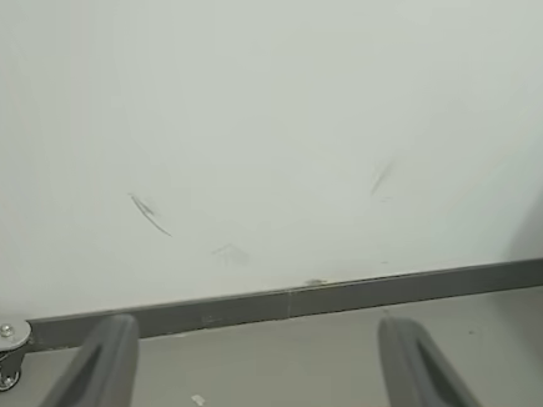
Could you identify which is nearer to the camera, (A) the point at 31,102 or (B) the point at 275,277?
(A) the point at 31,102

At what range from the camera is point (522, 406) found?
64.8cm

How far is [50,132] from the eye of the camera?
58.1cm

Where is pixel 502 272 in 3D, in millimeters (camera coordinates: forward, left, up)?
(798, -298, -91)

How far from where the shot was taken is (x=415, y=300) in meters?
0.789

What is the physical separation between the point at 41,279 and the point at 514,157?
538mm

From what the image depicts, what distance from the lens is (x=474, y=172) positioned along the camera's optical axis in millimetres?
701

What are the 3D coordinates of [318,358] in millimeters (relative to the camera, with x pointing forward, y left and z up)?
(702, -54, -181)

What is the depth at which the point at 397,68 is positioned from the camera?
2.011ft

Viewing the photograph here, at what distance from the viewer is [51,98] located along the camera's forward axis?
56.4cm

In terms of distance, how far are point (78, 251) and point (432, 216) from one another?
0.402m

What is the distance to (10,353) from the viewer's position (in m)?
0.646

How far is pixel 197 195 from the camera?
650mm

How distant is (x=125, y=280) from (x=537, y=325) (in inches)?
19.73

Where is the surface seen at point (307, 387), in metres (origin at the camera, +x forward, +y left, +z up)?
(0.669, -0.039, -0.204)

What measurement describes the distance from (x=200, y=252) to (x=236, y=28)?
250 mm

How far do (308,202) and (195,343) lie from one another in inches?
8.48

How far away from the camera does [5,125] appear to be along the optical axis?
0.569 m

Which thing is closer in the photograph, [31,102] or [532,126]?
[31,102]

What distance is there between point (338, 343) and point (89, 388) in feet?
2.177

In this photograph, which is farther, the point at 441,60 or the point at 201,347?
the point at 201,347
